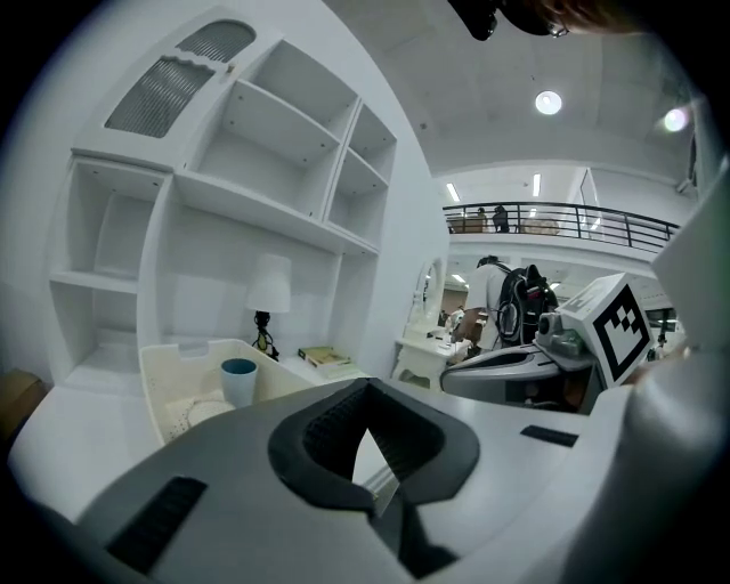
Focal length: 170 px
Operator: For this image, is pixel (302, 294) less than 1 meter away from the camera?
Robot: yes
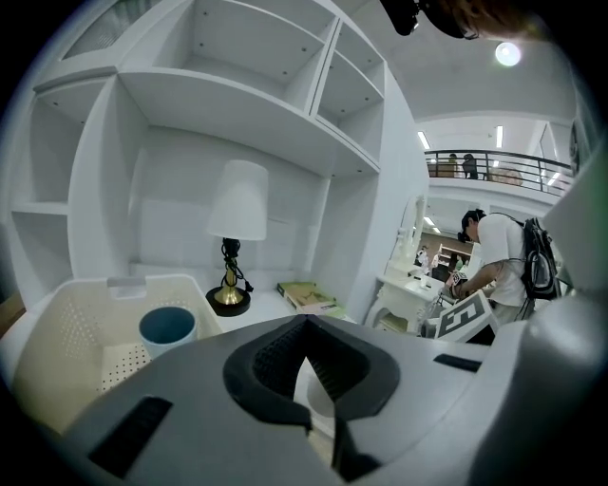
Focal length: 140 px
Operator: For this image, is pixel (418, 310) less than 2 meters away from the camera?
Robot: yes
